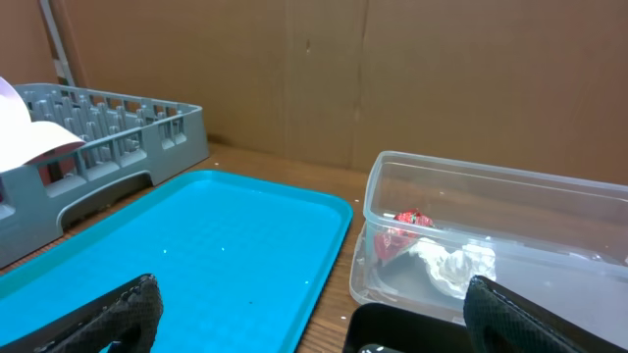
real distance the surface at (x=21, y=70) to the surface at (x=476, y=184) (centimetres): 115
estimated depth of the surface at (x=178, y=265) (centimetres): 36
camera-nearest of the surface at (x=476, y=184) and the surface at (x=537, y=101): surface at (x=476, y=184)
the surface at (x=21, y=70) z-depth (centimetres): 87
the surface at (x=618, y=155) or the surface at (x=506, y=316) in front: surface at (x=506, y=316)
